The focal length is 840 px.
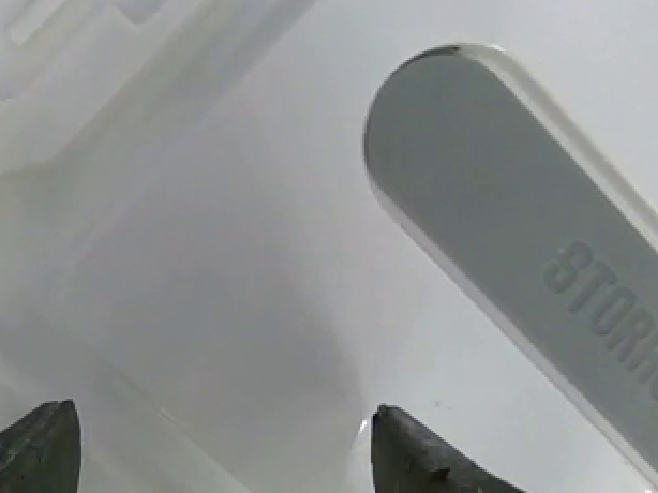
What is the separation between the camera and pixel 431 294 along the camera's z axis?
19.9cm

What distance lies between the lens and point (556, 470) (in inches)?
8.14

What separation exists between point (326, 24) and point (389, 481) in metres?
0.10

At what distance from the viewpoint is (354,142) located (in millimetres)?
194

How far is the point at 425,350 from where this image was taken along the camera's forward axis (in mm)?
195

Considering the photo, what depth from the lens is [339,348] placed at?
184mm

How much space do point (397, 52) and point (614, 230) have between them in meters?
0.07

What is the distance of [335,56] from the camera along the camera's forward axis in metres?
0.19

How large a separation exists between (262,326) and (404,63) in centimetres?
7.1

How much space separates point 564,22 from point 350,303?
91 millimetres

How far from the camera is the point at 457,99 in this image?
8.14 inches

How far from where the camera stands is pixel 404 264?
196 mm

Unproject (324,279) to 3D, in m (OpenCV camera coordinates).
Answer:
(-0.001, 0.008, 0.186)

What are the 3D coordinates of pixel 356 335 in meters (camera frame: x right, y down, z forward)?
(0.006, 0.020, 0.187)

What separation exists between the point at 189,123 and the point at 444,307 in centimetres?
7.4

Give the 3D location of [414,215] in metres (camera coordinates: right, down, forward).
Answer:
(0.019, -0.007, 0.200)

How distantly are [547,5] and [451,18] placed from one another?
0.088ft

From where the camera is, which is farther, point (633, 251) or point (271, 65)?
point (633, 251)

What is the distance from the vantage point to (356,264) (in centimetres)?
19.0
